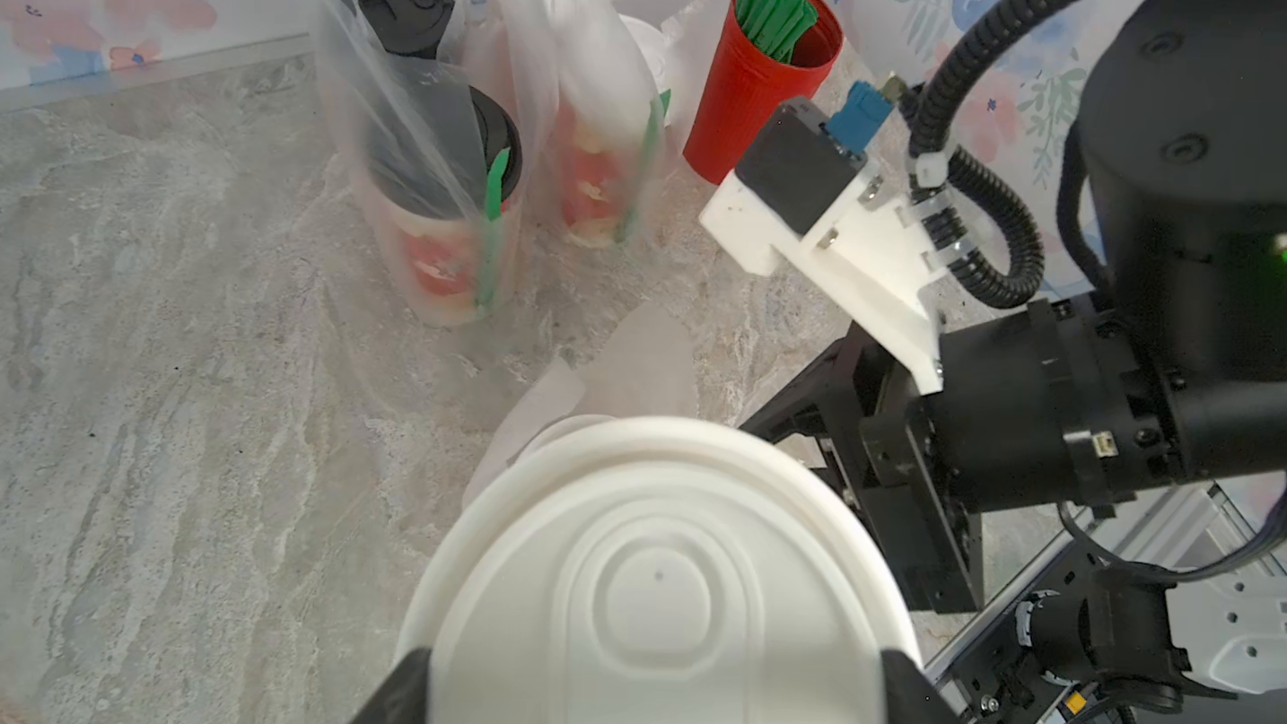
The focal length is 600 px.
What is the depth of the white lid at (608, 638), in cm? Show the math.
Physical span ≈ 7.8 cm
Edge pixels: (399, 638), (914, 638)
Apparent span = 914 - 399 = 515 px
Distance from the camera = focal length * physical span / apparent span = 600 * 7.8 / 515 = 9.1 cm
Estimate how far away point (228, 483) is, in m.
0.409
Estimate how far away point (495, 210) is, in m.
0.332
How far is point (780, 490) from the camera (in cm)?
9.8
